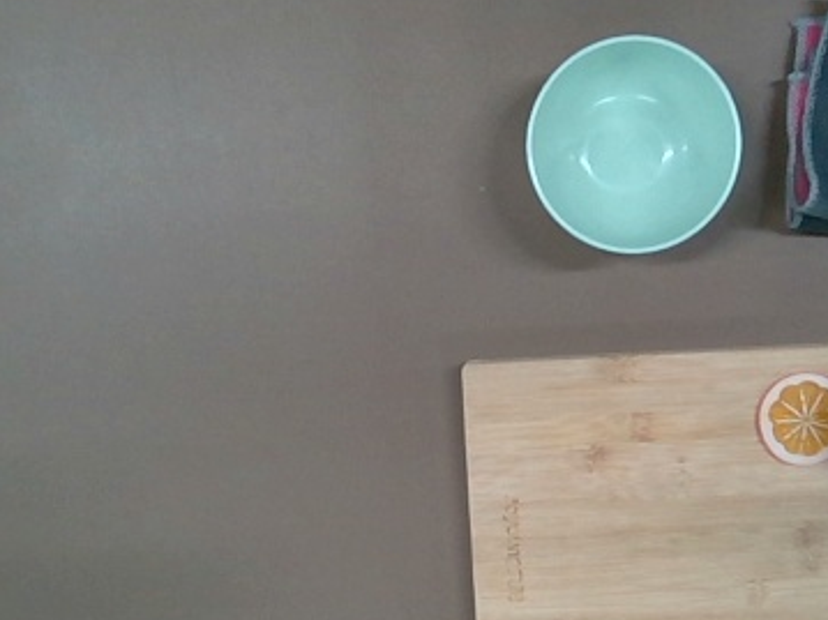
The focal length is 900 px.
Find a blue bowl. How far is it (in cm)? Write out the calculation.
Pixel: (635, 123)
Endpoints: (558, 221), (709, 69)
Apparent span = √((709 - 558)² + (221 - 69)²) = 214 px
Actual span ≈ 11.9 cm
Depth = focal length · actual span / apparent span = 900 · 11.9 / 214 = 50.0 cm
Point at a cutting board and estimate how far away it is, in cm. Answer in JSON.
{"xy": [640, 528], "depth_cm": 56.6}
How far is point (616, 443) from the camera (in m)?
0.559
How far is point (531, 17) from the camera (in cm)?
54.4
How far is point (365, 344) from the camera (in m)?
0.568
